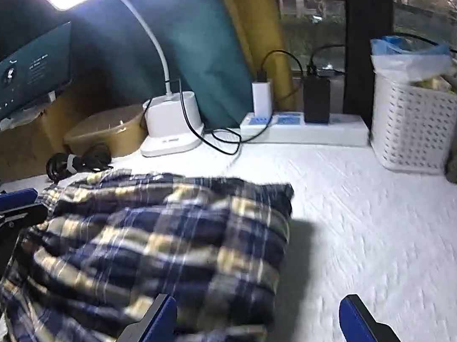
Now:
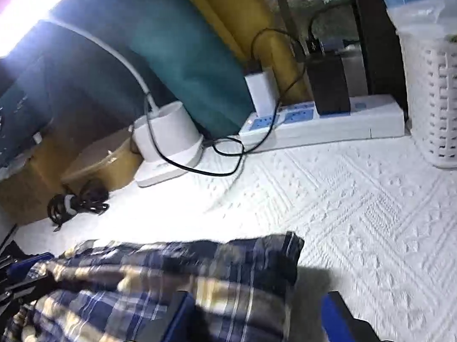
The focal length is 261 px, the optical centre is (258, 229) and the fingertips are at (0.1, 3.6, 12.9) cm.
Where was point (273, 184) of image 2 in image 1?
[266, 165]
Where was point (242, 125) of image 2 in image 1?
[242, 120]
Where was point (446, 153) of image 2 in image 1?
[395, 160]
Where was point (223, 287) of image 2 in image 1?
[251, 204]
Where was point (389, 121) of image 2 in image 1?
[356, 135]
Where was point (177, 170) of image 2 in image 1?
[182, 146]
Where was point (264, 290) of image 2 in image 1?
[278, 211]
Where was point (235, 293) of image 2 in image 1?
[259, 208]
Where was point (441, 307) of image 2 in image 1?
[385, 246]
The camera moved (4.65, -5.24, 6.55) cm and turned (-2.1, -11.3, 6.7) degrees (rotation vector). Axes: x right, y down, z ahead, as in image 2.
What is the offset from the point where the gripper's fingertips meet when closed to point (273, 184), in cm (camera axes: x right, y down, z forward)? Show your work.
Same point in image 1: (266, 165)
Lens distortion: small
With the camera's turn undone = (266, 165) rotated by (2.1, 11.3, -6.7) degrees = (310, 150)
Shift in x = 310 - 273 = 37 px
Pixels from centre = 310 - 258 = 52 px
Depth = (focal length · move right - pixels from centre · move ahead) / shift = (261 · 4.65 - 52 · 6.55) / 37 = (1213.65 - 340.6) / 37 = 873.05 / 37 = 23.6 cm
Right of the camera = (x - centre x) · depth / focal length = (273 - 258) · 23.6 / 261 = 1.4 cm
Down from the camera = (y - centre y) · depth / focal length = (184 - 229) · 23.6 / 261 = -4.1 cm
Offset = (right, down, depth) - fingertips = (1.4, -4.1, 23.6) - (0.1, 3.6, 12.9) = (1.3, -7.7, 10.7) cm
Between the fingers? no
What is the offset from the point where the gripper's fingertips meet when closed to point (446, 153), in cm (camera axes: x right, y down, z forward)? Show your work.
Same point in image 1: (395, 160)
Lens distortion: noticeable, but triangulation still works here
With the camera's turn undone = (395, 160) rotated by (2.1, 11.3, -6.7) degrees = (460, 118)
Shift in y = 118 - 153 = -35 px
Pixels from centre = 118 - 229 = -111 px
Depth = (focal length · move down - pixels from centre · move ahead) / shift = (261 · (-5.24) - (-111) · 6.55) / (-35) = (-1367.64 - (-727.05)) / (-35) = -640.59 / (-35) = 18.3 cm
Right of the camera ≈ 17.0 cm
Down from the camera ≈ -6.9 cm
Offset = (right, down, depth) - fingertips = (17.0, -6.9, 18.3) - (0.1, 3.6, 12.9) = (16.9, -10.5, 5.4) cm
Between the fingers? no
